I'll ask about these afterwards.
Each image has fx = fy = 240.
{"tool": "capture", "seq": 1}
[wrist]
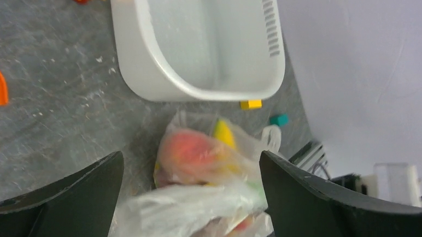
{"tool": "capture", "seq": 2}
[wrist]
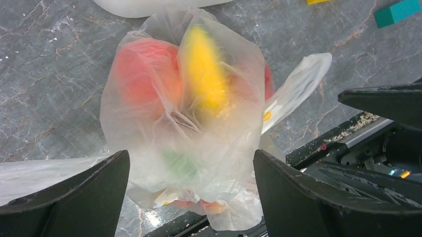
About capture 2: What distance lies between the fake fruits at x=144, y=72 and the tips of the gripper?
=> 8.8 cm
